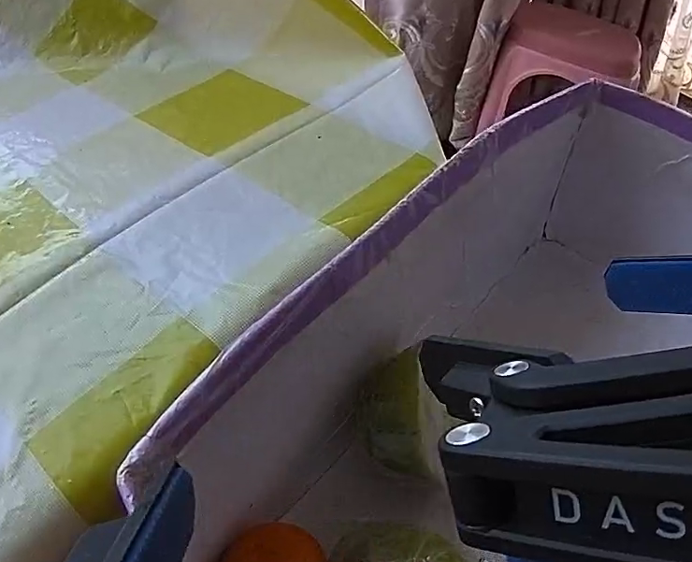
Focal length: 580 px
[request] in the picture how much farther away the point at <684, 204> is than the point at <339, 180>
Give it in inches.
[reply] 3.2 in
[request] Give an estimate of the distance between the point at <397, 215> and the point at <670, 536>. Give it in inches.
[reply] 5.7 in
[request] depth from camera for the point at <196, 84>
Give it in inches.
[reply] 10.2 in
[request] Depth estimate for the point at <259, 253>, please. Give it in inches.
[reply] 7.1 in
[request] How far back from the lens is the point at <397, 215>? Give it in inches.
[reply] 7.5 in
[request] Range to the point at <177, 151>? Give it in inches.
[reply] 8.6 in
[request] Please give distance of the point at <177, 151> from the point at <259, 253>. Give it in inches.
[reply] 2.8 in
